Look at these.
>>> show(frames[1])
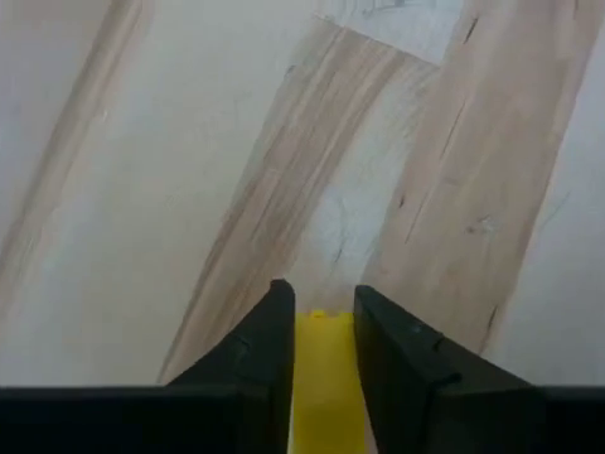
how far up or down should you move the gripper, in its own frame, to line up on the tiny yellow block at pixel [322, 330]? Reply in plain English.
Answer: Shift 0.2 cm down to line up.
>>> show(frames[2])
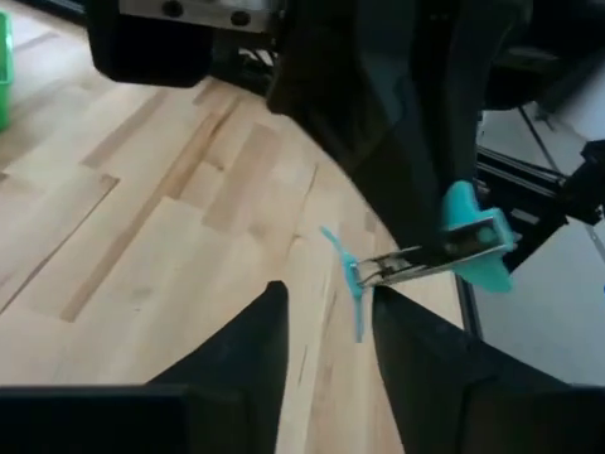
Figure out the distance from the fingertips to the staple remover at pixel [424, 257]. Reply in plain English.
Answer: I estimate 2.7 cm.
